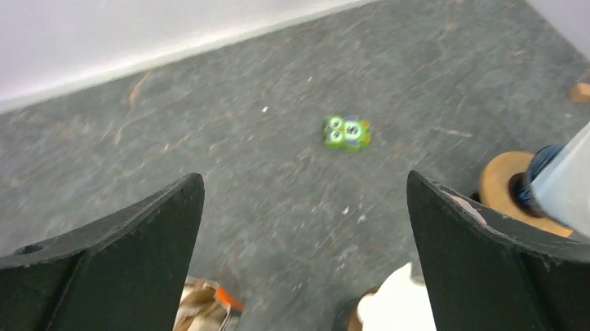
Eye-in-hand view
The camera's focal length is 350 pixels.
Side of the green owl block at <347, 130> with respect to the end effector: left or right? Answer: Right
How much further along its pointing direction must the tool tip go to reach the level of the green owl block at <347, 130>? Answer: 0.270 meters
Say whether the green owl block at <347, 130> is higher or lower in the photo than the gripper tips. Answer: Higher
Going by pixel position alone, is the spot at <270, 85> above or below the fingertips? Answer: Above
